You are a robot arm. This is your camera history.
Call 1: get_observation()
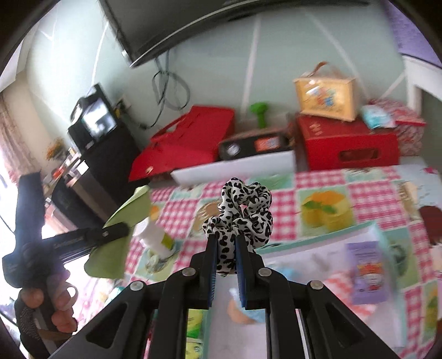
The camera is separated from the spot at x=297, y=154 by 0.501 m.
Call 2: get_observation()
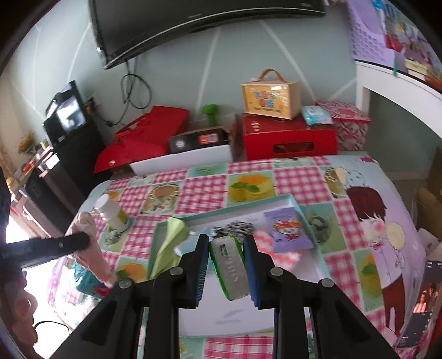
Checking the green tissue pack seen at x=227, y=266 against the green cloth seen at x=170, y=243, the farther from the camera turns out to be the green cloth.
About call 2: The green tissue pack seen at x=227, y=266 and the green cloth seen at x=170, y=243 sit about 0.216 m from each other.
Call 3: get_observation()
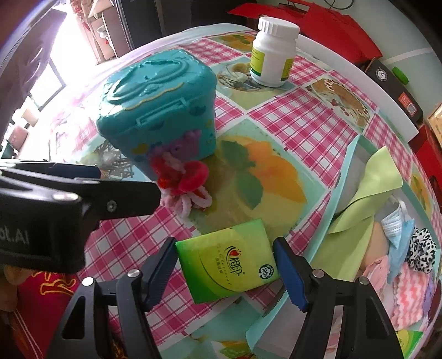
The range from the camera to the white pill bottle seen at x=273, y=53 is 0.145 m.
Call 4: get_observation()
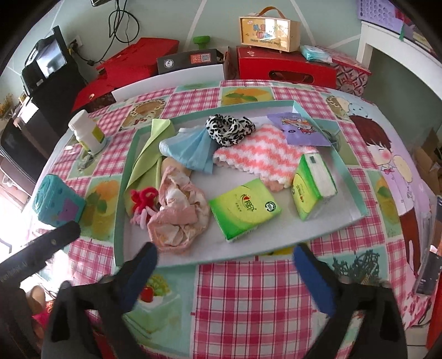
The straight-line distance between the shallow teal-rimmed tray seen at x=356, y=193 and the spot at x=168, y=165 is 0.246 m.
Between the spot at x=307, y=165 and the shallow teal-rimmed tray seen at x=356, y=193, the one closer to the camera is the spot at x=307, y=165.
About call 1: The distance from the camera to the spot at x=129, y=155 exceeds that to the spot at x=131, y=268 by 0.397 m.
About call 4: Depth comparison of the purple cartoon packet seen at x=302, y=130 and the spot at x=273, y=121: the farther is the spot at x=273, y=121.
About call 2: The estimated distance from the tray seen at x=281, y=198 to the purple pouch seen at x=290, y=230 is 0.094 m.
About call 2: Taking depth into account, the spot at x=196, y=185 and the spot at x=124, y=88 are 0.711 m apart.
